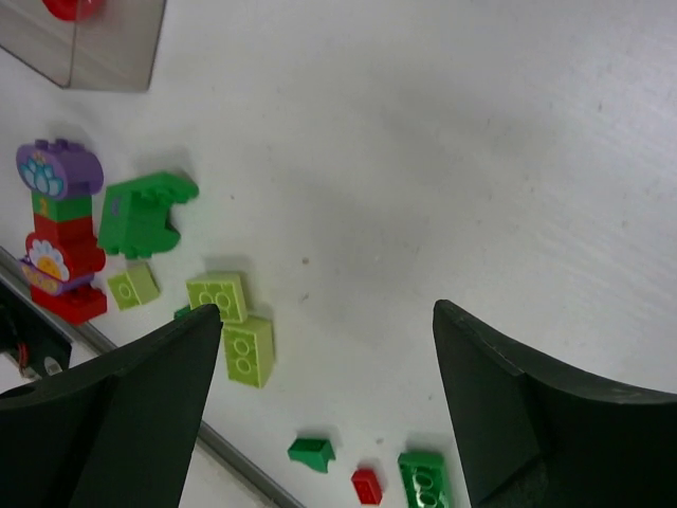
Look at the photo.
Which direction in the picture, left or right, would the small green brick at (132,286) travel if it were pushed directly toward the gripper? Right.
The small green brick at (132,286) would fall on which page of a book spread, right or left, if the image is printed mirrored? Right.
